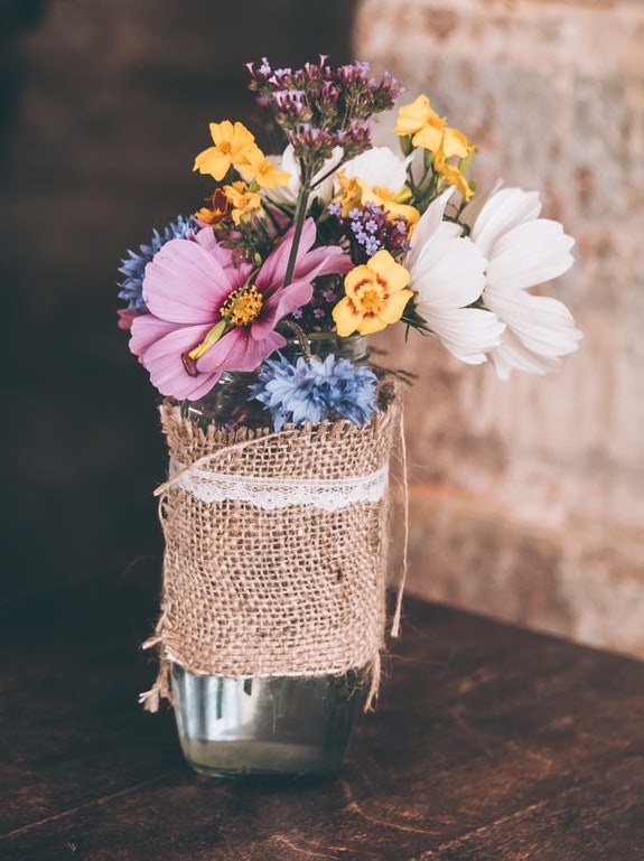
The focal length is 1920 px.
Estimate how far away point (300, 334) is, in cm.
61.4
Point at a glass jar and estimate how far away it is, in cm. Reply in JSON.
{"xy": [264, 702], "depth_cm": 65.3}
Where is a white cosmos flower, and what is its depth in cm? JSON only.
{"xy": [520, 271], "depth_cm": 63.3}
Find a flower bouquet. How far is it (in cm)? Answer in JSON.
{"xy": [309, 392], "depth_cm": 61.4}
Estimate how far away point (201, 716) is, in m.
0.659
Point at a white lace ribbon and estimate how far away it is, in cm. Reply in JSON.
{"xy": [280, 487], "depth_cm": 63.6}
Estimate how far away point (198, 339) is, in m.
0.618
